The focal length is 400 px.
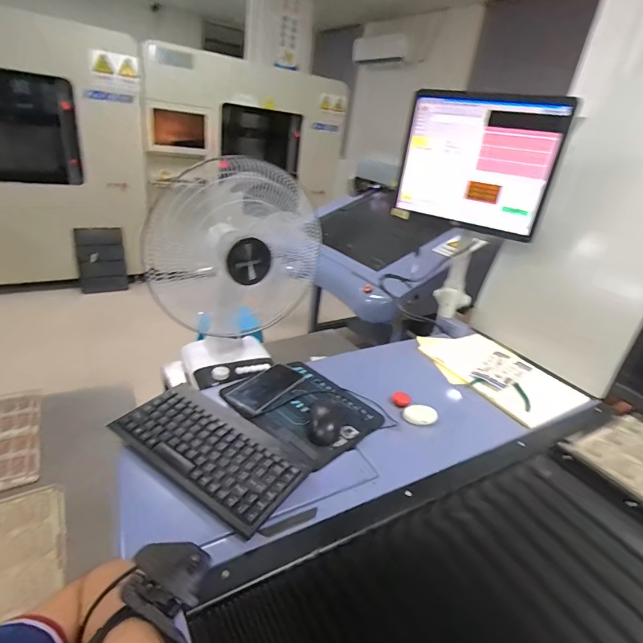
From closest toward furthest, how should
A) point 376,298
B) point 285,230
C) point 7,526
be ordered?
point 7,526, point 285,230, point 376,298

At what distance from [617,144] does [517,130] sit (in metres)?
0.199

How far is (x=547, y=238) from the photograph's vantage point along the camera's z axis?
91.5 centimetres

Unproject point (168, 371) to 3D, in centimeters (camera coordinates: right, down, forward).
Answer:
(-50.6, 16.4, 131.0)

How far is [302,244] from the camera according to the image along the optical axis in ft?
3.823

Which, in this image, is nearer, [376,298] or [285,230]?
[285,230]

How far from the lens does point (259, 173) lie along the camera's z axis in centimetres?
101.5

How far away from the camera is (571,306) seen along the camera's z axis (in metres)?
0.910

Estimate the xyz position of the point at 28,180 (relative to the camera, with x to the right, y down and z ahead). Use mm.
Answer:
(-1606, -776, 2171)

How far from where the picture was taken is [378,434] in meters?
0.701

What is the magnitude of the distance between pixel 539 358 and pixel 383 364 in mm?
378

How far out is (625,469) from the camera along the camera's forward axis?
2.320 ft

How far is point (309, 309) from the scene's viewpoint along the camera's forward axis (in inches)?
107.29

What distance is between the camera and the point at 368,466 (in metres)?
0.628

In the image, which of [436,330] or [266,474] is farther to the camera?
[436,330]

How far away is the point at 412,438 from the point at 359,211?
176.8 cm

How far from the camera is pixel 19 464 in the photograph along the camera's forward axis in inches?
34.26

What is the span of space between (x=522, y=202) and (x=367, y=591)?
33.61 inches

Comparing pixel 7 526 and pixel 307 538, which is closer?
pixel 307 538

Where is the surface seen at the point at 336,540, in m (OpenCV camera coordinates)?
(0.019, 0.283, 0.511)

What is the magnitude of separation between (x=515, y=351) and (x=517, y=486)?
1.568ft

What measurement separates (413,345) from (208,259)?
0.581 m

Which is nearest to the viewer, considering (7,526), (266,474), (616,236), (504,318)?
(266,474)
